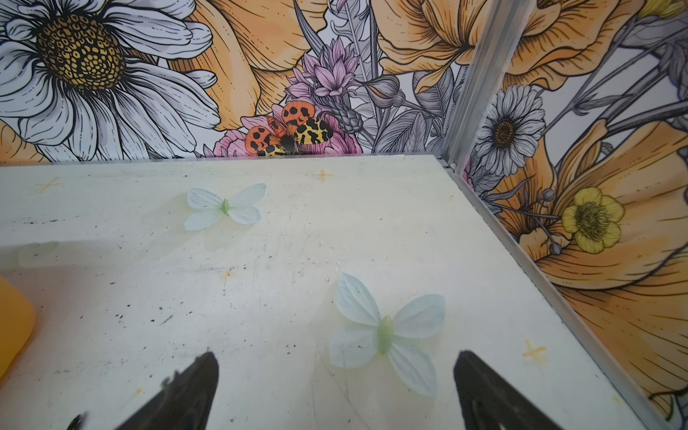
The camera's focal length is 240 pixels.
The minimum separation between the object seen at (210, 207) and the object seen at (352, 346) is 13 cm.
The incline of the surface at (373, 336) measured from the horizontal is 2°.
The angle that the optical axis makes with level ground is 42°.
